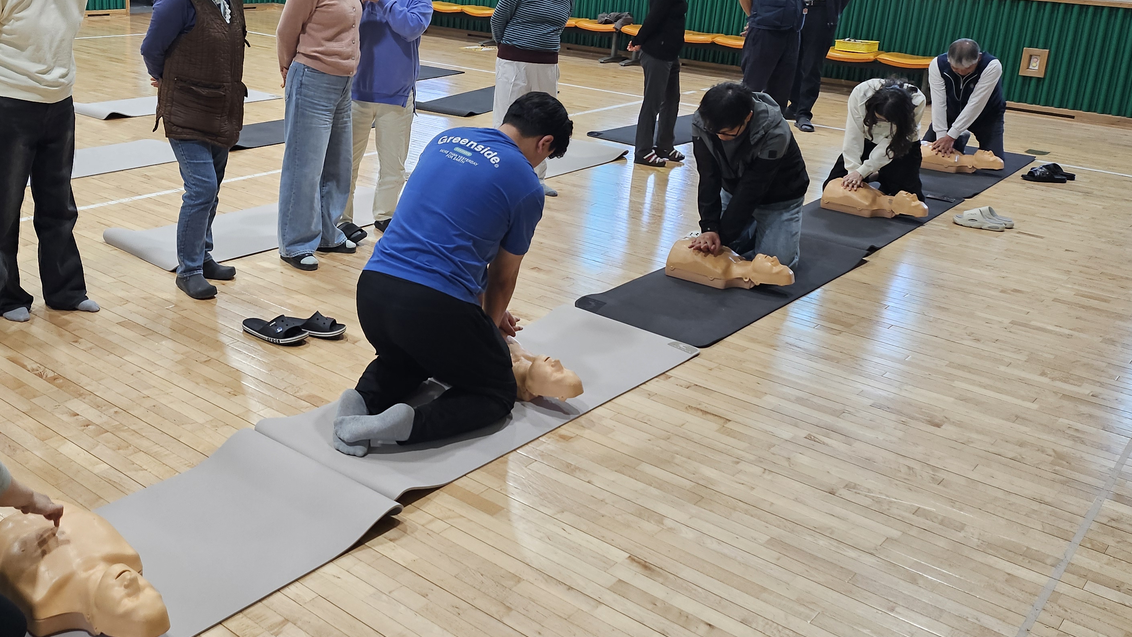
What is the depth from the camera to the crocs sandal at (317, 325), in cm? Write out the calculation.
Opposite edges: (282, 316), (334, 339)
Real size parallel to the image plane ≈ 22.1 cm
Size in pixels = √((334 - 282)² + (339 - 316)²) = 57 px
Focal length ≈ 1120 px
Distance = focal length · real size / size in pixels = 1120 · 22.1 / 57 = 434.2 cm
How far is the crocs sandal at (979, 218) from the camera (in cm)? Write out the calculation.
Opposite edges: (955, 215), (1012, 221)
Real size parallel to the image plane ≈ 32.9 cm
Size in pixels = √((1012 - 955)² + (221 - 215)²) = 57 px
Distance = focal length · real size / size in pixels = 1120 · 32.9 / 57 = 646.5 cm
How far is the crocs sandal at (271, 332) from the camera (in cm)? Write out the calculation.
Opposite edges: (242, 329), (305, 329)
Real size parallel to the image plane ≈ 24.1 cm
Size in pixels = 305 - 242 = 63 px
Distance = focal length · real size / size in pixels = 1120 · 24.1 / 63 = 428.4 cm
